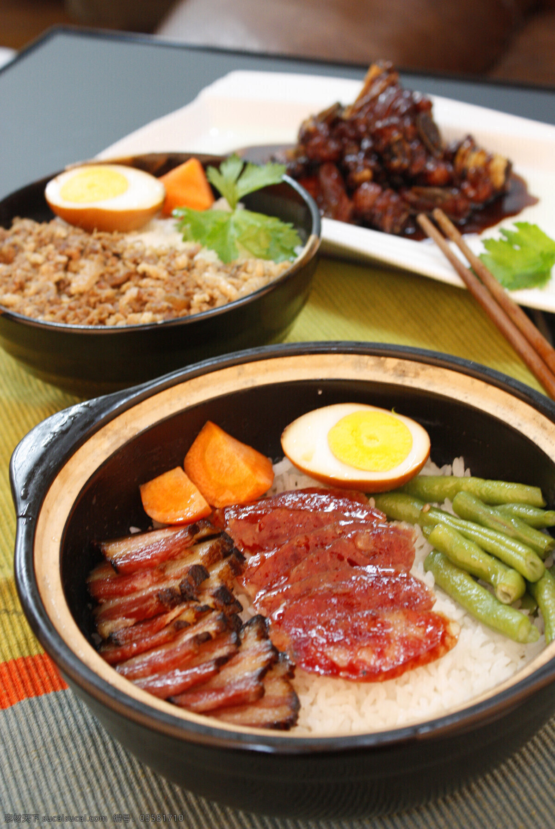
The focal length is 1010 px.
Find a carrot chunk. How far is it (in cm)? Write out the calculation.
Pixel: (227, 468)
Opposite edges: (192, 444), (263, 492)
Size in pixels = √((263 − 192)² + (492 − 444)²) = 86 px
Actual size ≈ 3.0 cm
Distance = focal length × actual size ÷ size in pixels = 1010 × 3.0 ÷ 86 = 35.2 cm
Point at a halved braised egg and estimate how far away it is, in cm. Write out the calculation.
Pixel: (356, 446)
Opposite edges: (281, 439), (429, 452)
Size in pixels = √((429 − 281)² + (452 − 439)²) = 149 px
Actual size ≈ 5.1 cm
Distance = focal length × actual size ÷ size in pixels = 1010 × 5.1 ÷ 149 = 34.6 cm
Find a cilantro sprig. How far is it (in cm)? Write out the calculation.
Pixel: (240, 220)
Opposite edges: (207, 177), (292, 258)
Size in pixels = √((292 − 207)² + (258 − 177)²) = 117 px
Actual size ≈ 5.1 cm
Distance = focal length × actual size ÷ size in pixels = 1010 × 5.1 ÷ 117 = 44.0 cm
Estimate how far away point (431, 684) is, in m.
0.302
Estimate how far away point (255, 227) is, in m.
0.438
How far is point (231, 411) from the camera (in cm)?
35.2
